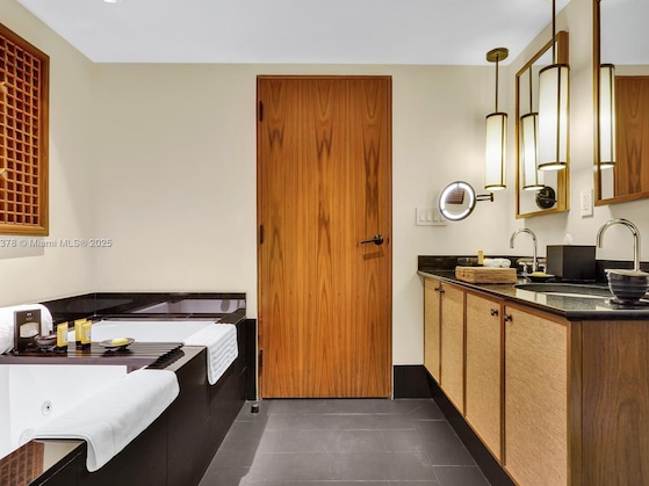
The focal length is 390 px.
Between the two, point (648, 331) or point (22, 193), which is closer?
point (648, 331)

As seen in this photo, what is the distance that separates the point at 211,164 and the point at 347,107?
1.00m

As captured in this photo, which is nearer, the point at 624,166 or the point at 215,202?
the point at 624,166

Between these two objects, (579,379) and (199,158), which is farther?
(199,158)

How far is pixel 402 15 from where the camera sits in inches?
83.0

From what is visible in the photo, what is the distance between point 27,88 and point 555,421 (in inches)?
109

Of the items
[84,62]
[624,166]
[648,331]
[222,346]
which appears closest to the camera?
[648,331]

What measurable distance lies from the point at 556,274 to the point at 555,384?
35.1 inches

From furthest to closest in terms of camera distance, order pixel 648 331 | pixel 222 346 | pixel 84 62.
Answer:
pixel 84 62
pixel 222 346
pixel 648 331

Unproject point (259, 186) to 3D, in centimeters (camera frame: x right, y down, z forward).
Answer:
(-44, -39, 265)

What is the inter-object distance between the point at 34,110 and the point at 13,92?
6.7 inches

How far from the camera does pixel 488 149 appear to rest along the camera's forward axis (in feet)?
8.26

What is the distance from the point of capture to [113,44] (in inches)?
96.9

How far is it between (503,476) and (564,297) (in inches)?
32.0

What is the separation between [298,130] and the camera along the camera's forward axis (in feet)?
8.73

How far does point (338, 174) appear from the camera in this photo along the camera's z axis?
104 inches

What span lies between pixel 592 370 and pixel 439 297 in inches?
48.9

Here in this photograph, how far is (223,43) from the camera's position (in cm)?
243

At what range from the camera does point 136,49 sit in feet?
8.25

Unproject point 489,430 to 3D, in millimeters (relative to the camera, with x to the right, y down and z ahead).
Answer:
(662, 755, 1547)

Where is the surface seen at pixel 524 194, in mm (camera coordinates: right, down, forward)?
(1247, -304, 2401)

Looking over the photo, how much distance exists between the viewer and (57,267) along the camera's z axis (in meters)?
2.33

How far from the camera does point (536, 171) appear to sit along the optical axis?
85.0 inches
